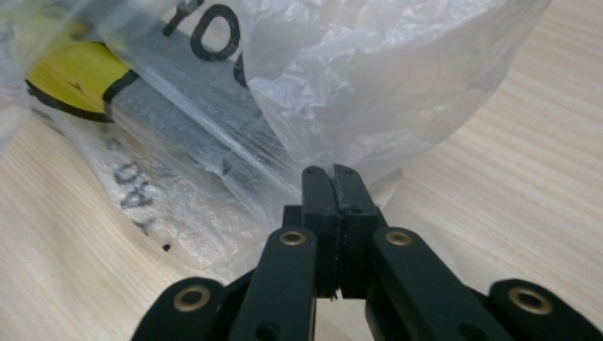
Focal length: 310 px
**Question:** Is pixel x=475, y=202 set back farther from the camera than pixel x=60, y=174? Write 1 for yes and 0 for no.
**Answer:** 0

**Question:** what is distance of pixel x=397, y=171 to the camera
**Answer:** 17.5 cm

**Question:** Depth reading at pixel x=110, y=242?
**Answer:** 17.2 cm

